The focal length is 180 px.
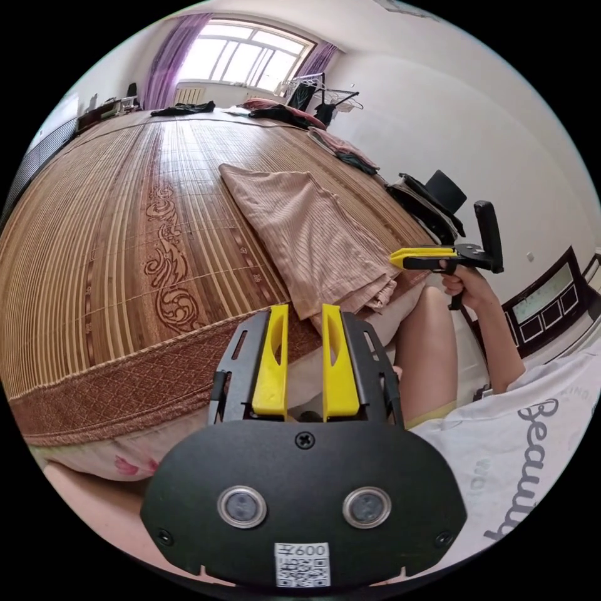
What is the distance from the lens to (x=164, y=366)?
0.534 ft

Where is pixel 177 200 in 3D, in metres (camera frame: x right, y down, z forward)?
(-0.262, -0.220, 0.277)

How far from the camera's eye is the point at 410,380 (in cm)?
43.3

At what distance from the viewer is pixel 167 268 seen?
0.214 meters

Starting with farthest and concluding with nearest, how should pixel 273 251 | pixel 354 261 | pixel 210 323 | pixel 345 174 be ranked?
pixel 345 174 > pixel 354 261 > pixel 273 251 > pixel 210 323

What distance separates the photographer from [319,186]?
19.67 inches

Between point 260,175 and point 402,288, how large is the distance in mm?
516

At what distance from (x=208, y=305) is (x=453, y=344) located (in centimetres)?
65.3

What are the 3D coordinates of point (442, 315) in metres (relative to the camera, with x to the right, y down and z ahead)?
(0.461, 0.032, 0.475)

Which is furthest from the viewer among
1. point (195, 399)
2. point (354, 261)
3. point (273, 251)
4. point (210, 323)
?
point (354, 261)

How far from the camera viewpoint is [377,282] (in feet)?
1.207

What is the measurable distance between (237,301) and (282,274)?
0.282ft

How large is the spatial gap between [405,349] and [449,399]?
0.707 feet

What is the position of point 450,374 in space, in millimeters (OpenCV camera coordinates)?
(438, 203, 391)

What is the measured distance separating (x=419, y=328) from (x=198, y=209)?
670 millimetres

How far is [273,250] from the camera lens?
289mm

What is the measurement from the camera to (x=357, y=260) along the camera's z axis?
387 mm

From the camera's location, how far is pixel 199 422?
160 millimetres

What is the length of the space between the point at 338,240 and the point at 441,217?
0.954 m

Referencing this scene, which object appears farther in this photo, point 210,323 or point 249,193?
point 249,193

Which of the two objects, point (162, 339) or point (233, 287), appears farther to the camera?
point (233, 287)

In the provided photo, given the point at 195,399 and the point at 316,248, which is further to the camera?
the point at 316,248

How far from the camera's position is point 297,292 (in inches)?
10.91
